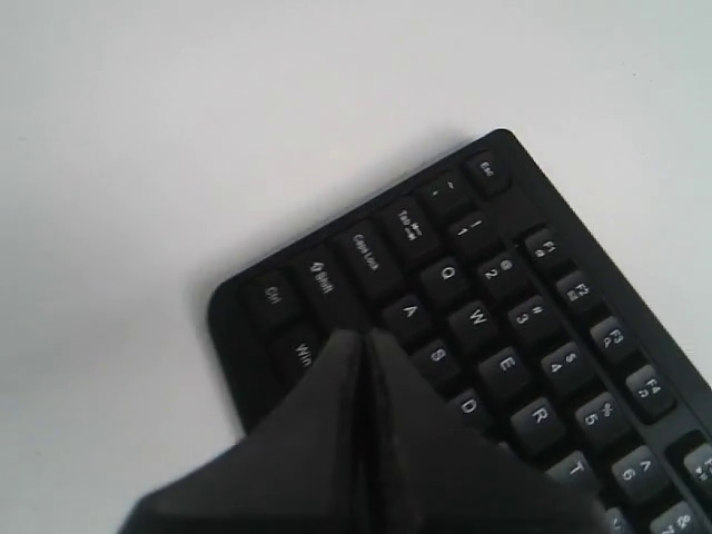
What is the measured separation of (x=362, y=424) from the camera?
10.2 centimetres

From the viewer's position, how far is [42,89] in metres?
0.25

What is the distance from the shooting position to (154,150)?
24.1 cm

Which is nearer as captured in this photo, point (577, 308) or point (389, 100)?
point (577, 308)

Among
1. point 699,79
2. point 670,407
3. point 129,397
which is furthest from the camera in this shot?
point 699,79

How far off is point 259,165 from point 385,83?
0.07 meters

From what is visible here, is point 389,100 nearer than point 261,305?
No

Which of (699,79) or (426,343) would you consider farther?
(699,79)

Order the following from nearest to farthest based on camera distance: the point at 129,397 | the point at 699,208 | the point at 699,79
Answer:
the point at 129,397
the point at 699,208
the point at 699,79

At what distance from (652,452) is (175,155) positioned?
21.4cm

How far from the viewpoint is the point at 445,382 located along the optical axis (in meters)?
0.19

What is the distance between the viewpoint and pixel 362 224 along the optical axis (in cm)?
20.9

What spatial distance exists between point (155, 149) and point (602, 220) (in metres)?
0.19

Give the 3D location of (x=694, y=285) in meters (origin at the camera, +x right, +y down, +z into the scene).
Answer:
(0.135, 0.016, 0.220)

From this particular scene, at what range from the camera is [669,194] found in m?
0.23

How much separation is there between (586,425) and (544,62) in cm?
16.4

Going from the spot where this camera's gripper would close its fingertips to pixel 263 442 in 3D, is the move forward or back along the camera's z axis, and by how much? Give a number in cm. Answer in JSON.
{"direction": "back", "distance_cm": 4.9}

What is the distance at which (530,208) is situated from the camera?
211mm

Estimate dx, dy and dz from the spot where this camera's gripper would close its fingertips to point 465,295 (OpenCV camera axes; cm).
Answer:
(3.8, -1.6, 7.8)

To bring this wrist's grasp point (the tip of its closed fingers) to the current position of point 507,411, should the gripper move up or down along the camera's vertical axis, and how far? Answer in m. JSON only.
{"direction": "down", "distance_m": 0.021}

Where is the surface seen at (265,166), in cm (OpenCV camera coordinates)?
(-3.9, -3.5, 23.9)

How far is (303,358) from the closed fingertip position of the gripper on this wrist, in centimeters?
7.6

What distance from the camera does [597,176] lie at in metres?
0.24

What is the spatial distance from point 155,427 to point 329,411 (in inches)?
5.72

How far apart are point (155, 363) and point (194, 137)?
0.10 metres

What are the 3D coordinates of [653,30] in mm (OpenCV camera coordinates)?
(142, -102, 263)

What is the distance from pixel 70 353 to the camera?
21.0cm
